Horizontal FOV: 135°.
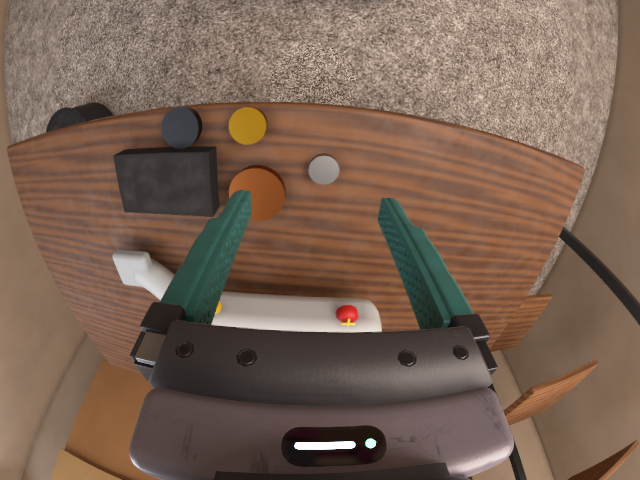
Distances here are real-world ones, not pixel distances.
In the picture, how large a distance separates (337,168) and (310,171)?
5.0 centimetres

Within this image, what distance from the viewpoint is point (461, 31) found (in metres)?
0.852

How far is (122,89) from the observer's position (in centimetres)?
93.7

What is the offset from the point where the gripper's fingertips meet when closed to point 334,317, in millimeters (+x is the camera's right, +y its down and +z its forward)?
(30, 170, 338)

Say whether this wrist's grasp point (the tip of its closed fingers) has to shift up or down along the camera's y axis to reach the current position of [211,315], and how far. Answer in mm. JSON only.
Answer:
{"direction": "down", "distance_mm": 49}

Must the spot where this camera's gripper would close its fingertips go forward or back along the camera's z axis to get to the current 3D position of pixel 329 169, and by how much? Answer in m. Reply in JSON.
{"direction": "forward", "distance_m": 0.315}

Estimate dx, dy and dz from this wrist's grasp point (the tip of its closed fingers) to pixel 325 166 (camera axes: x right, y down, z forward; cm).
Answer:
(1.3, -11.2, 31.2)

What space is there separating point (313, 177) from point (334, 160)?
5.0cm

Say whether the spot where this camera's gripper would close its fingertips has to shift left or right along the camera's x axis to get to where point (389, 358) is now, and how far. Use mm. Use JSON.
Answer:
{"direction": "right", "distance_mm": 19}

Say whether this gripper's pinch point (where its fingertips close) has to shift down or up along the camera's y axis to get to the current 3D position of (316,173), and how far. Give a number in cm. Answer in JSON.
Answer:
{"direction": "up", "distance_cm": 10.0}

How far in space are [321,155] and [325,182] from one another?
5.2 centimetres

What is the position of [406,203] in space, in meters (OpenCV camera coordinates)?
(0.180, -0.076, 0.542)

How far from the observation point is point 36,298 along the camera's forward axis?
128.5 centimetres

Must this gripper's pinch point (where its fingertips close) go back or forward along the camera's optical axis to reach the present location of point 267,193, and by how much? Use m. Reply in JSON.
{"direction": "forward", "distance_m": 0.333}

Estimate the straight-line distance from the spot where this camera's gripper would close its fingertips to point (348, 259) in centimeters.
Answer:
45.9

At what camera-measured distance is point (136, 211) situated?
1.582 ft

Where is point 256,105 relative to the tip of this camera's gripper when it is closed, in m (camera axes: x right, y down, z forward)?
(-0.110, -0.217, 0.264)

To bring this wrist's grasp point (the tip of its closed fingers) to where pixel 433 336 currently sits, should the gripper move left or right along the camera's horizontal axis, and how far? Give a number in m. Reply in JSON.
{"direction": "right", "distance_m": 0.032}

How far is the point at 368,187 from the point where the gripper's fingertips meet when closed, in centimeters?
37.7

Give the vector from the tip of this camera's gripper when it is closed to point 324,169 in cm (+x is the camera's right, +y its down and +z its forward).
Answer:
(1.1, -10.7, 31.5)
